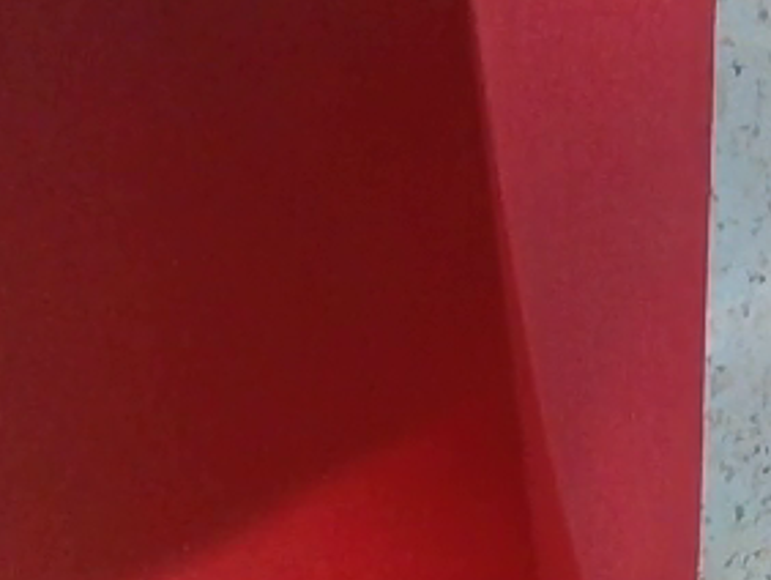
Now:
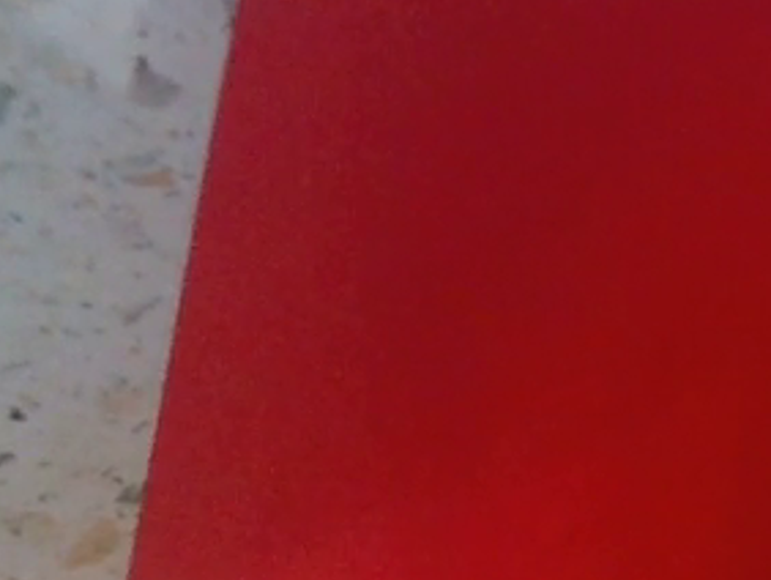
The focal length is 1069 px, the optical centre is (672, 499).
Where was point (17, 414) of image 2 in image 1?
out of view
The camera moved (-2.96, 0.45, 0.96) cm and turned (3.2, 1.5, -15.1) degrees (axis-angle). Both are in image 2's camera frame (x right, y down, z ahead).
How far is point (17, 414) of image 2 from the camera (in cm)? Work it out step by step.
Match in image 1: out of view, so can't triangulate
Depth ≈ 7.0 cm
